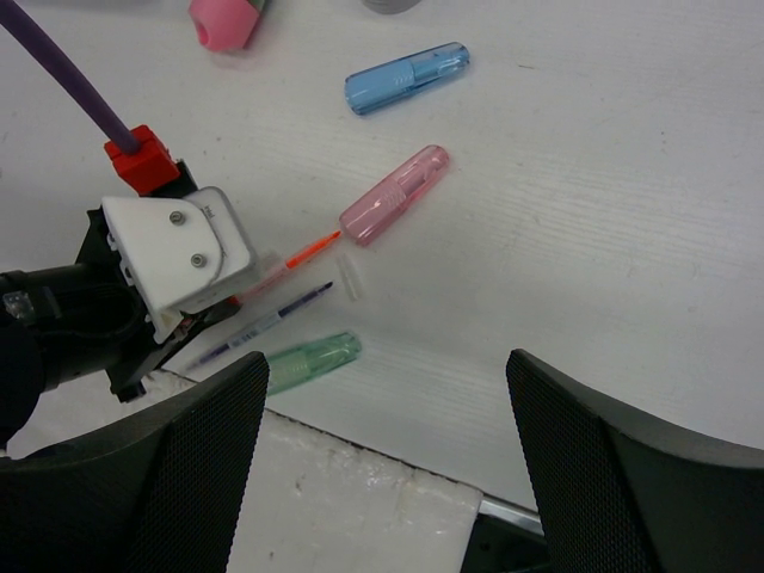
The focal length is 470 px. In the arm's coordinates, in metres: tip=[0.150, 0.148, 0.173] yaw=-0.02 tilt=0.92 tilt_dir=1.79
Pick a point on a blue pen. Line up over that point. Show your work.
Blue pen: at (271, 319)
Going straight down, the gripper lands at: (463, 322)
Error right in the picture ≈ -0.138 m
Error up in the picture ≈ 0.000 m
Picture right, in the arm's axes = (cos(yaw), sin(yaw)) = (cos(-0.02), sin(-0.02)) = (1.000, -0.020)
Picture up, in the arm's axes = (-sin(yaw), cos(yaw)) = (0.020, 1.000)
Move = error right × picture right + error up × picture up = -0.138 × (1.000, -0.020) + 0.000 × (0.020, 1.000) = (-0.138, 0.003) m
Target = tip + move = (0.150, 0.148) + (-0.138, 0.003) = (0.012, 0.151) m
Length of the move = √((-0.138)² + 0.003²) = 0.138 m
Already lined up (within 0.02 m)? 0.138 ≥ 0.02, so no
